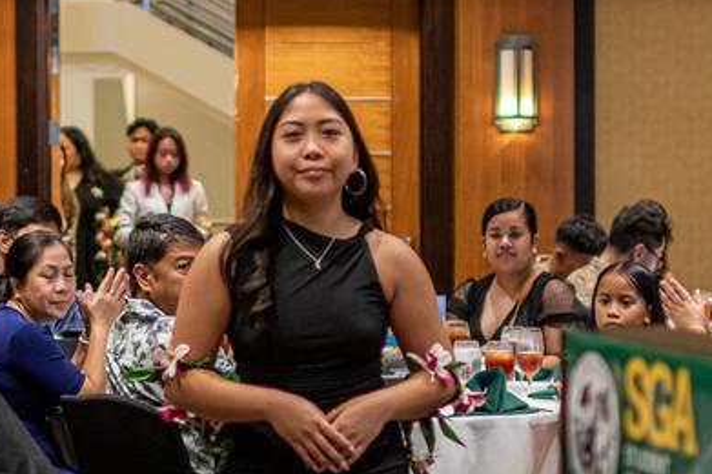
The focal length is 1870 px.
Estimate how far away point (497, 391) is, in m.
5.25
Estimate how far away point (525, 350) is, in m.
5.96
